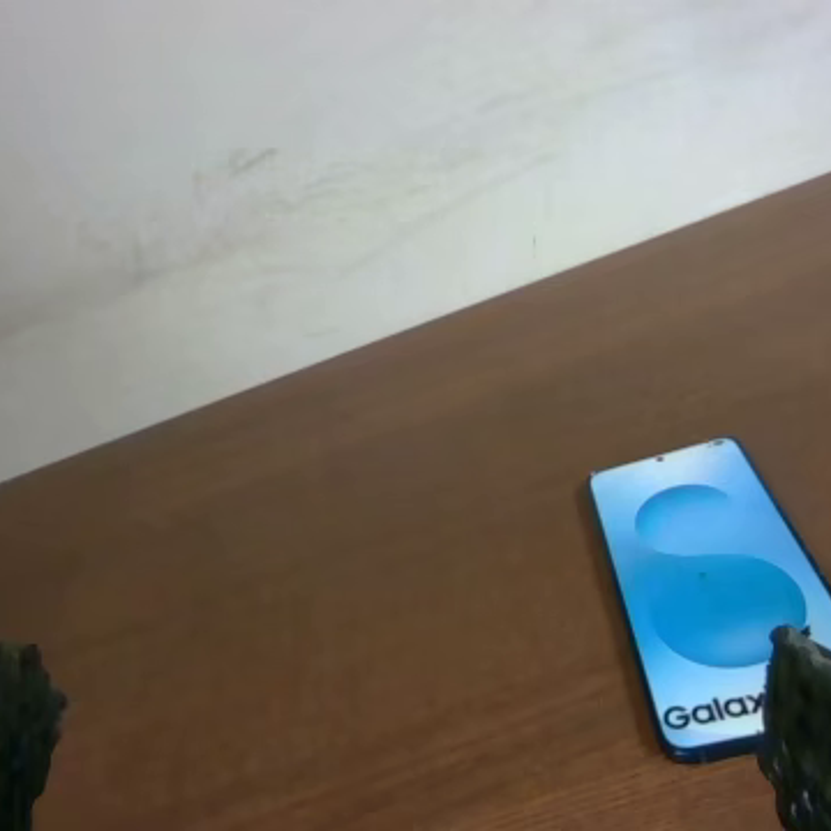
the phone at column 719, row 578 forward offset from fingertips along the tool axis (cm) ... 16.9
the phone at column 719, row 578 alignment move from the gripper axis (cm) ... right: 12.2, down: 11.7
